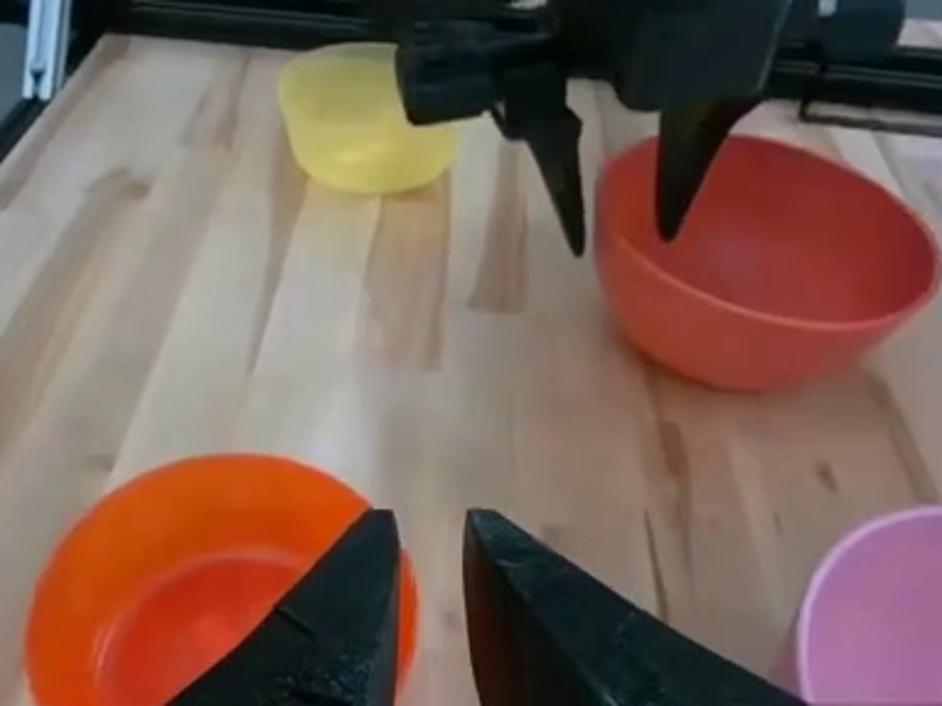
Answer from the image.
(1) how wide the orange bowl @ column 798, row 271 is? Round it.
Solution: 14 centimeters
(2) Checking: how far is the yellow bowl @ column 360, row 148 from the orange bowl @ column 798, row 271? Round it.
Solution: 24 centimeters
